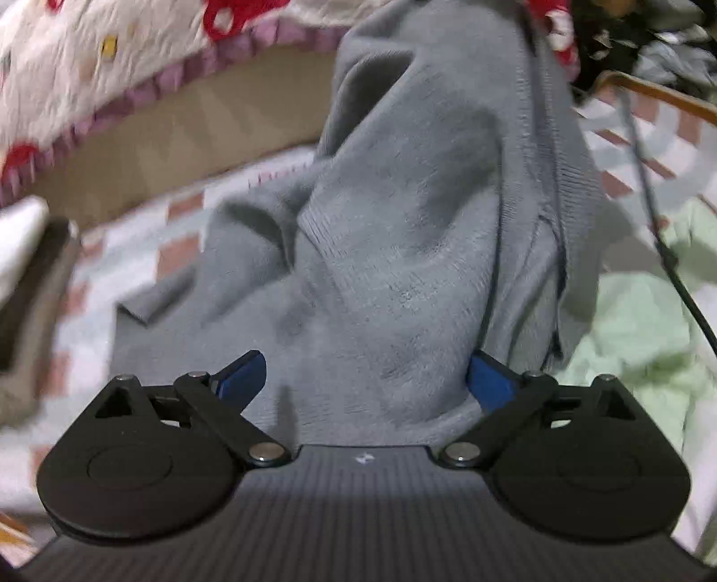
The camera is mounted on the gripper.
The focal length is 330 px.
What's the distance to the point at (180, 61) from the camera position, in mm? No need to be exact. approximately 383 millimetres
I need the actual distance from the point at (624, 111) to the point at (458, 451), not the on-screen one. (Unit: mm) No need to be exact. approximately 916 millimetres
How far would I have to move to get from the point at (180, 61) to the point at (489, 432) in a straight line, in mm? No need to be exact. approximately 594 millimetres
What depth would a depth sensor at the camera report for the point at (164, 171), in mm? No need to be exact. approximately 505 millimetres
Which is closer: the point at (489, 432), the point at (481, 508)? the point at (481, 508)
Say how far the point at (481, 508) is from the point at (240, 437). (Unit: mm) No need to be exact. approximately 52 millimetres
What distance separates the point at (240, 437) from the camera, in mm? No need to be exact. approximately 66 millimetres
